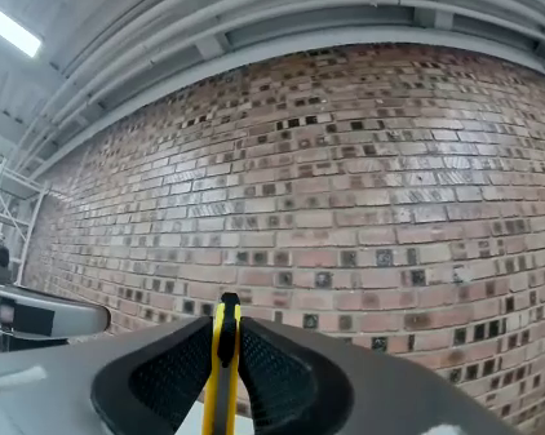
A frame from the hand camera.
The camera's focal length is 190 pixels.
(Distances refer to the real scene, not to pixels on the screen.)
**Find the distance between the spot at pixel x=270, y=391 and the spot at pixel x=83, y=221. Round it. Reply in plain English.**
Around 1.51 metres.

**For the spot at pixel x=98, y=110 and the spot at pixel x=145, y=251, whose distance to the camera is larger? Reply in plain English.**
Looks like the spot at pixel x=98, y=110.

**Which one is farther, camera-wise: the spot at pixel x=270, y=391 or the spot at pixel x=163, y=183? Reply in plain English.**
The spot at pixel x=163, y=183 is farther.

**In terms of distance to the camera, which is greater: the spot at pixel x=111, y=65 or the spot at pixel x=389, y=293? Reply in plain English.**
The spot at pixel x=111, y=65, I'd say.

